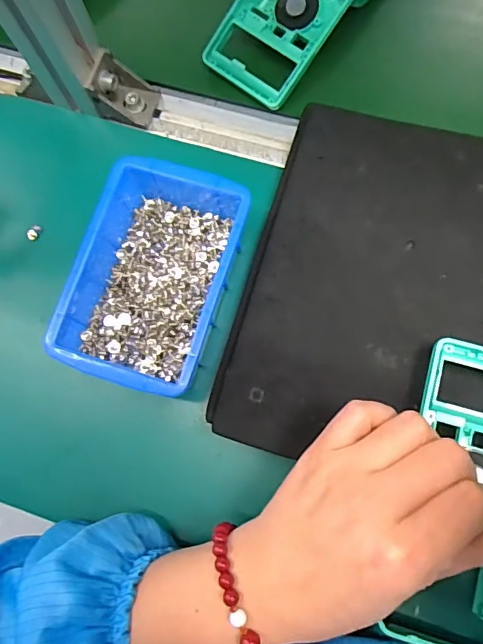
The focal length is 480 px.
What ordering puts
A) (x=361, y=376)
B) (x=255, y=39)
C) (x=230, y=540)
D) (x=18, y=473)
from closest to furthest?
(x=230, y=540), (x=361, y=376), (x=18, y=473), (x=255, y=39)

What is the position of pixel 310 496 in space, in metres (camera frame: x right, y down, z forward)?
(0.034, 0.085, 0.232)

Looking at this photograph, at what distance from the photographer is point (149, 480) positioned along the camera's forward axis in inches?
13.66

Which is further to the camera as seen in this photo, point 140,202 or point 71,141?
point 71,141

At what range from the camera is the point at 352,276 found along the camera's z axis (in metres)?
0.323

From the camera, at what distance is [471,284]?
0.318 metres

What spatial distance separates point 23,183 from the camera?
0.406 meters

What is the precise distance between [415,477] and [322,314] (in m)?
0.133

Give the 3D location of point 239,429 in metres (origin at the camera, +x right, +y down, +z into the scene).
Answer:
(-0.001, 0.068, 0.305)

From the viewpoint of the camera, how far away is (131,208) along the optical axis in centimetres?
35.4

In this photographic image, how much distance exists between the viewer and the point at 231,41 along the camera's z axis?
39.1 centimetres

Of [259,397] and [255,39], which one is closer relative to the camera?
[259,397]

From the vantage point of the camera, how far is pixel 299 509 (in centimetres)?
23.2

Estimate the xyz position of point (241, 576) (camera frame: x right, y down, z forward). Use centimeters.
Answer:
(0.0, 12.7, 23.8)

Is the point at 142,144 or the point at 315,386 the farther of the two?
the point at 142,144

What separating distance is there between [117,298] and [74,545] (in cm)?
16.2

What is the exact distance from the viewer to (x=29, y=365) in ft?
1.232

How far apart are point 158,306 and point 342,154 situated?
171mm

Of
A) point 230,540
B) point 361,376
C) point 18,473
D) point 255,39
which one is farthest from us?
point 255,39

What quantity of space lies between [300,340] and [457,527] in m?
0.147

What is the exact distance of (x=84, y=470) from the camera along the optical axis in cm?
35.3

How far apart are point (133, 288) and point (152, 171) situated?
8.4 centimetres

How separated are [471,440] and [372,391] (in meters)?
0.063
